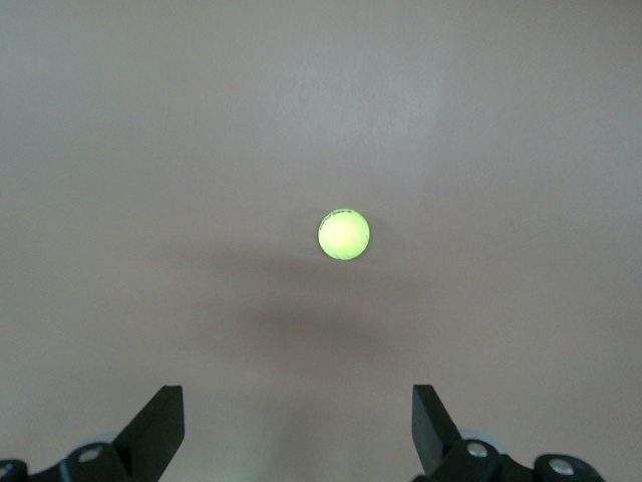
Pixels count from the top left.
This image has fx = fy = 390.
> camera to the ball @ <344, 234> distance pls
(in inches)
20.5 inches
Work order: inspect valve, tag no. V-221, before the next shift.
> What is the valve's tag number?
V-221
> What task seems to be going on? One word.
Grasping
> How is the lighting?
Dim and soft, with faint shadows
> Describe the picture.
A bright yellow-green ball sits on a plain grayish surface, with two black gripper fingers at the bottom edge.
